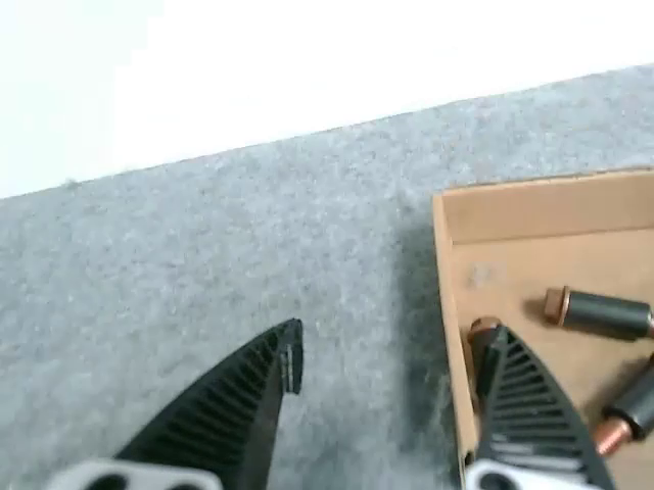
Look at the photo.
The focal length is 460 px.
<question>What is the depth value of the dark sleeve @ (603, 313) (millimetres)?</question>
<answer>209</answer>
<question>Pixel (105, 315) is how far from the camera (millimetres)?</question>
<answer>295</answer>
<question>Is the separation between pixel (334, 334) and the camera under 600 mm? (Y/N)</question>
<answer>Y</answer>
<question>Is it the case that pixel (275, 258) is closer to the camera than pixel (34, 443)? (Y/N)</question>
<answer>N</answer>
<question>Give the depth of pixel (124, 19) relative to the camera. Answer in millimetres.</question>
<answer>374</answer>
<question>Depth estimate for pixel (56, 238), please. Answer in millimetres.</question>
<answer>381</answer>
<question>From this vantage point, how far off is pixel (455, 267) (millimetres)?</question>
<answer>270</answer>
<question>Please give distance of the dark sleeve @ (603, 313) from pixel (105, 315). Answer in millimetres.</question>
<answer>282</answer>
